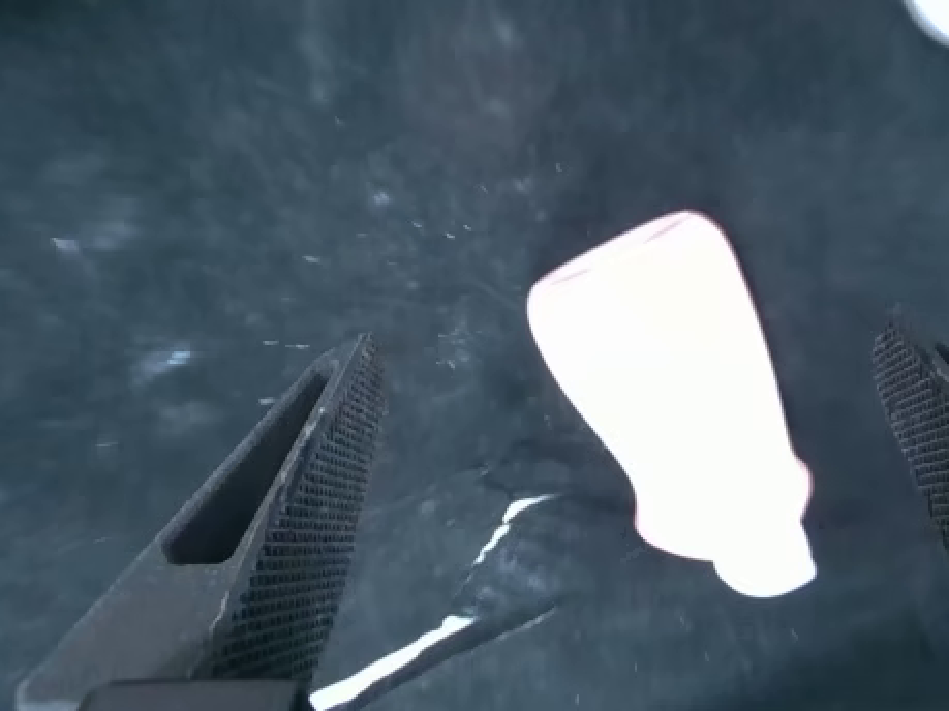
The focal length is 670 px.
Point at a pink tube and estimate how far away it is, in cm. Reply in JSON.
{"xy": [675, 404], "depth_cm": 17.2}
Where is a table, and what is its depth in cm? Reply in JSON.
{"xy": [174, 189], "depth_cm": 16.2}
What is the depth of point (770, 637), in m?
0.23
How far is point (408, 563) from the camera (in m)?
0.20
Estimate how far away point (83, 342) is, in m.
0.17
